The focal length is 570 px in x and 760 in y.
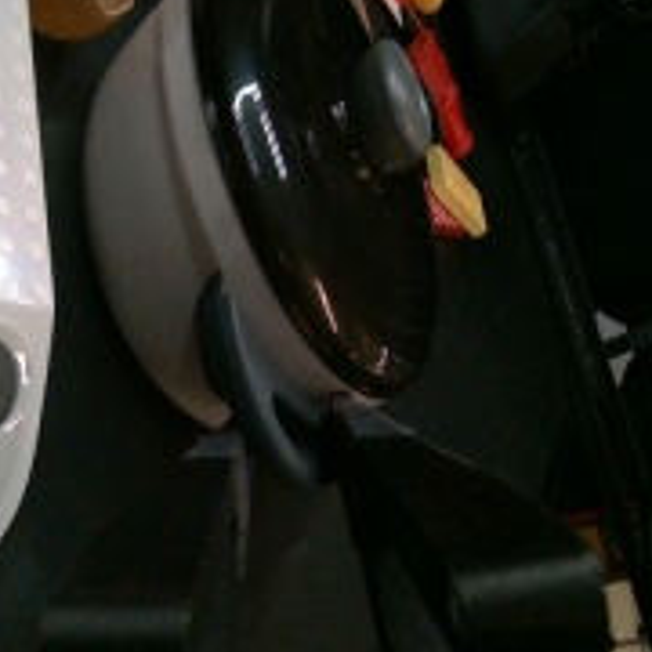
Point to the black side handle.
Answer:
(258, 382)

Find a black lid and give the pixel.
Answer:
(320,143)

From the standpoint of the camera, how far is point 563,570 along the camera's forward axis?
7.5cm

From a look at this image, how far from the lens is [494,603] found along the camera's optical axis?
73mm

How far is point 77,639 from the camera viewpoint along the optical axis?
0.220 feet

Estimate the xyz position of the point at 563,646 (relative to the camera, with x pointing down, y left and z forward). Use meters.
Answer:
(0.030, -0.030, 0.073)

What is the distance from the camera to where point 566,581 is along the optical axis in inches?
2.92

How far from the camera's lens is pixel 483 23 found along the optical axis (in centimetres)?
56.1

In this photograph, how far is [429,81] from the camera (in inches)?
15.79

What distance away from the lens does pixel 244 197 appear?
4.97 inches

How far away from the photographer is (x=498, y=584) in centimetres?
7.3

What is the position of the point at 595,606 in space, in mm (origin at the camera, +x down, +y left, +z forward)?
(27, -34, 74)
